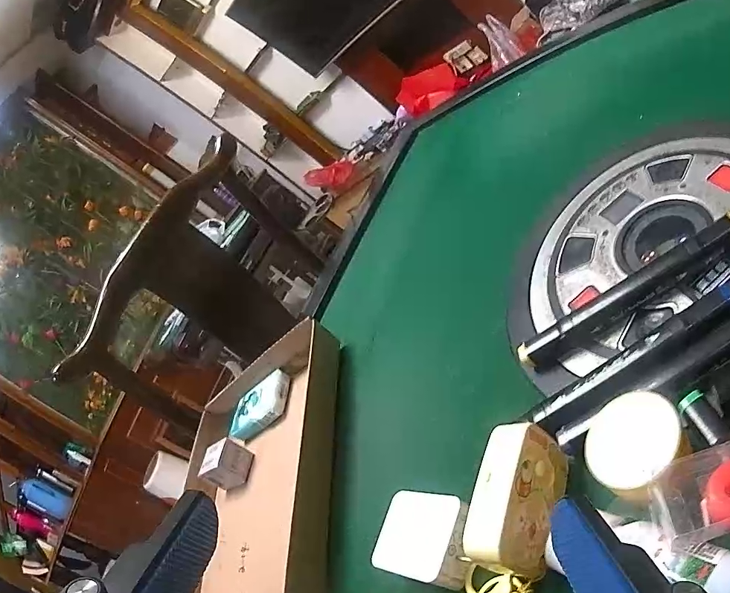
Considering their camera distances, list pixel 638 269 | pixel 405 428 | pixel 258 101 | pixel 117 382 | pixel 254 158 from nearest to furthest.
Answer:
pixel 638 269 < pixel 405 428 < pixel 117 382 < pixel 258 101 < pixel 254 158

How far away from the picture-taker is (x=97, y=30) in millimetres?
2444

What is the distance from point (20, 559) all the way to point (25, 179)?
2594mm

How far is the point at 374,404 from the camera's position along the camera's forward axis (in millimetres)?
355

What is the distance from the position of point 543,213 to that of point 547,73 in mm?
296

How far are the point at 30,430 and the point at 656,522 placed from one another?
10.638 ft

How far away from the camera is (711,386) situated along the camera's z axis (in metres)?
0.150

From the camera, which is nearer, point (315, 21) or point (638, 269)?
point (638, 269)

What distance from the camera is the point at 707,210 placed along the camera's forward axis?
0.211 m

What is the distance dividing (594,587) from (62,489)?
3.115m

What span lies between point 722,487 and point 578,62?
507mm

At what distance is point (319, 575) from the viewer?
0.843 feet

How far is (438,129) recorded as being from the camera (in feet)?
2.214

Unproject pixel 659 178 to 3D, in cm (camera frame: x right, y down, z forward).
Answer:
(19.4, -8.7, 25.5)

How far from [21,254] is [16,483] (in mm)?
1537

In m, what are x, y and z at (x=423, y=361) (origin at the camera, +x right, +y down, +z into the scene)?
(0.044, 0.049, 0.343)

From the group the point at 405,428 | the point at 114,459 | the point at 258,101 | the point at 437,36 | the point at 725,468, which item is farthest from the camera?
the point at 258,101

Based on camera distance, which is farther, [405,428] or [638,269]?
[405,428]

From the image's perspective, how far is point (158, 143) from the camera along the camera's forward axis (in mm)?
3332

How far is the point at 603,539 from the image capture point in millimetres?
77

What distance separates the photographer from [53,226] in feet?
8.753

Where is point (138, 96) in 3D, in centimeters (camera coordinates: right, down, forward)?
(-172.2, -160.4, 299.2)

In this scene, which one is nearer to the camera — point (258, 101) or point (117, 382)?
point (117, 382)
